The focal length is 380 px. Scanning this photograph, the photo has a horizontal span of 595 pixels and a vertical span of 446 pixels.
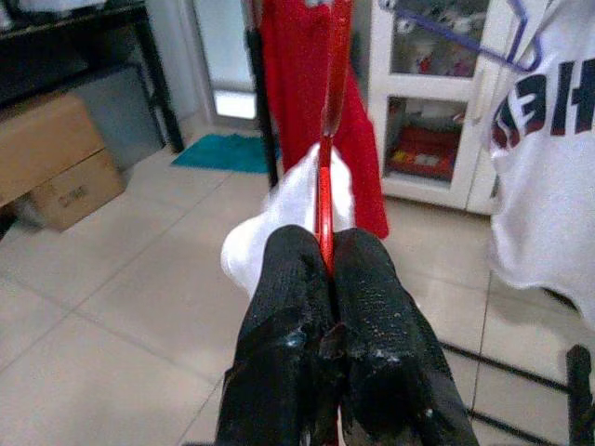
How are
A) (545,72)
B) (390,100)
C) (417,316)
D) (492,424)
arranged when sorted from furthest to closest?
(390,100), (492,424), (545,72), (417,316)

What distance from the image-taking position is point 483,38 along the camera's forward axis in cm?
89.5

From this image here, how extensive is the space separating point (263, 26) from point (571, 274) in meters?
0.608

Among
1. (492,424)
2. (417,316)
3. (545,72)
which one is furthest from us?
(492,424)

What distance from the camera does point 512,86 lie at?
52.4 centimetres

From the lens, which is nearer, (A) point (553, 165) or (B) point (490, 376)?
(A) point (553, 165)

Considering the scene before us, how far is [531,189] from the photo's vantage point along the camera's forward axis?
22.11 inches

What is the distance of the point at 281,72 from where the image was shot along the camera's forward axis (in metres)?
0.585

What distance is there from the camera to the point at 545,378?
32.37 inches

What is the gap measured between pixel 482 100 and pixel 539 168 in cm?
51.0

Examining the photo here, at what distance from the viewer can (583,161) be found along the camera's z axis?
1.624ft

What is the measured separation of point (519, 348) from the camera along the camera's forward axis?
2.892 ft

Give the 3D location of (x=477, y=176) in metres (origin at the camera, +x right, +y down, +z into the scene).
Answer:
(0.559, -0.131, 1.165)

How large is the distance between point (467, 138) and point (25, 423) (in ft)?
4.382

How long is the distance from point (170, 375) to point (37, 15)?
48.28 inches

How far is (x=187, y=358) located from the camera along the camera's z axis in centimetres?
93.3

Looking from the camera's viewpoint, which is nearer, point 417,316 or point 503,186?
point 417,316

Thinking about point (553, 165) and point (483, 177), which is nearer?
point (553, 165)

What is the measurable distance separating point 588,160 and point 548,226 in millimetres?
115

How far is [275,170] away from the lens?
76.0 centimetres

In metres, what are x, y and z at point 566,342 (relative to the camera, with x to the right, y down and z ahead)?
(0.639, 0.295, 0.889)

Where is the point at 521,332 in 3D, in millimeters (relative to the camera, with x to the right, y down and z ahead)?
(546, 278, 914)

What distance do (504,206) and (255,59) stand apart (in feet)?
1.554
